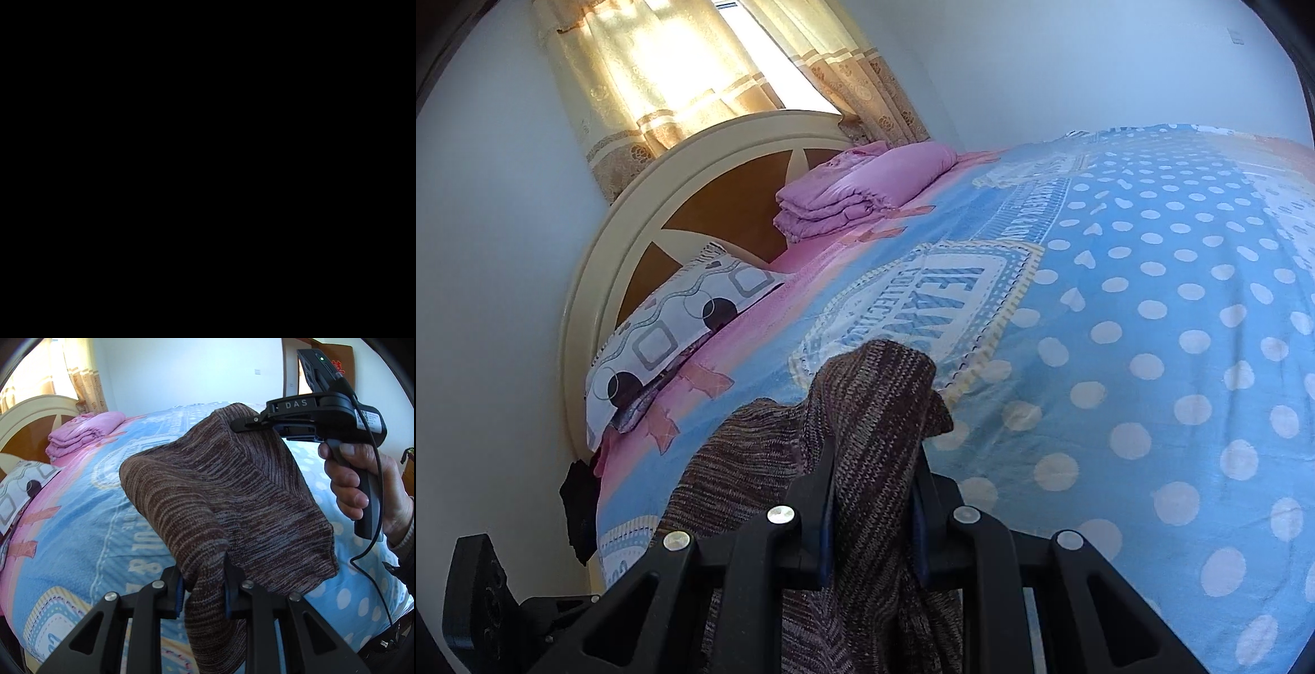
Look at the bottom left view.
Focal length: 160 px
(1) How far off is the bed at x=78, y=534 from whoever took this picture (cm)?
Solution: Around 22.1 cm
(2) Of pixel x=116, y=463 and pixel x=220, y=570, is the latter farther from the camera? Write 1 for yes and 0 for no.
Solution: 0
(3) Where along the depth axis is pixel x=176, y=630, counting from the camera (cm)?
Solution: Around 12.2 cm
